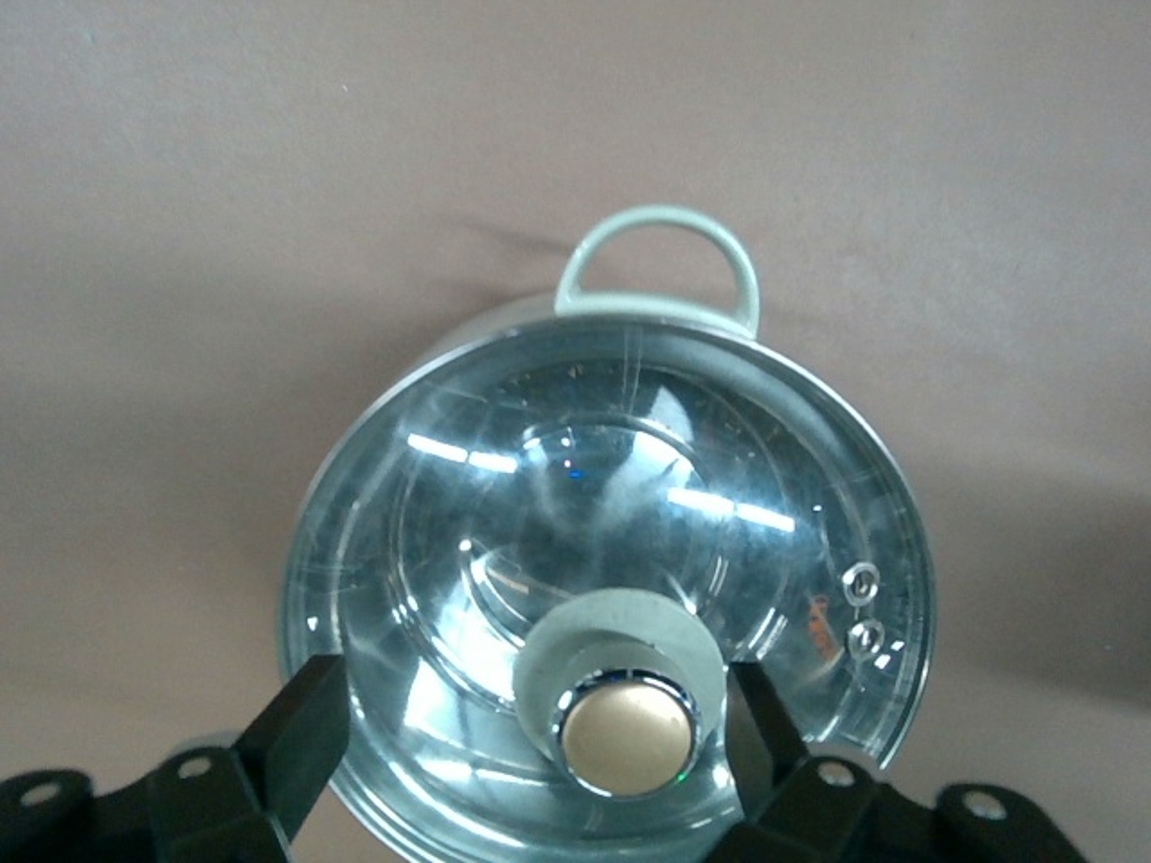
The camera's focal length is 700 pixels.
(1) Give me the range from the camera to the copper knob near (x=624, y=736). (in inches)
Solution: 7.8
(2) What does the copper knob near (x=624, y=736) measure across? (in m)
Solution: 0.037
